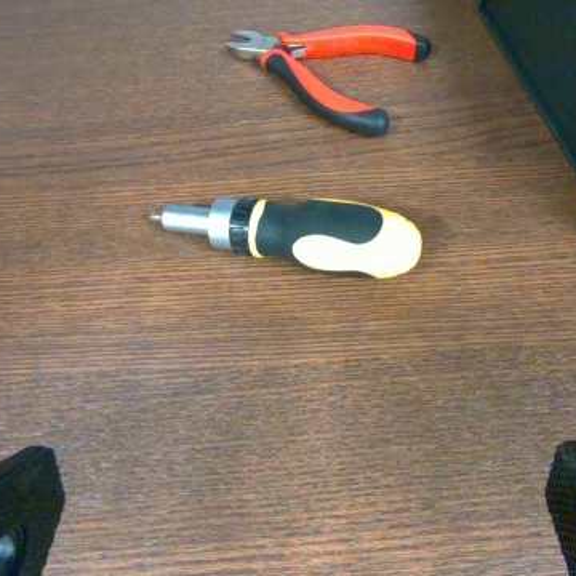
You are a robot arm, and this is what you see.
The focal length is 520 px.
<question>Pushing the pliers seen at (388,40) leftward: does that bring it nearer the image centre?
[A] no [B] yes</question>
<answer>B</answer>
<question>Suppose the image is mirrored top-to-bottom; is the screwdriver seen at (336,237) then positioned higher in it than the pliers seen at (388,40)?
[A] no [B] yes</question>
<answer>B</answer>
<question>If a printer prints this photo starting from its top edge, which of the screwdriver seen at (336,237) or the pliers seen at (388,40) gets printed first?
[A] the screwdriver [B] the pliers</question>
<answer>B</answer>
